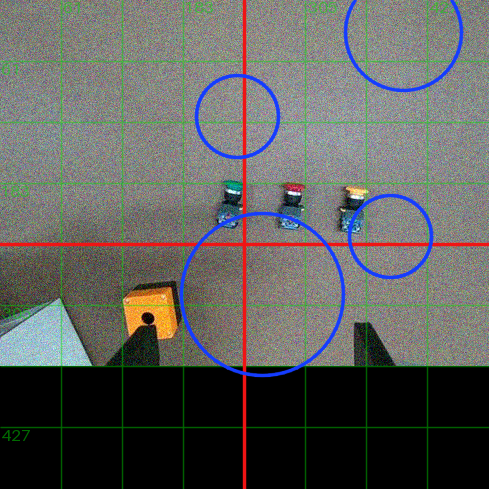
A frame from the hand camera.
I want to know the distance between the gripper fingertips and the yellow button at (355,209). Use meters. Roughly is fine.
0.44m

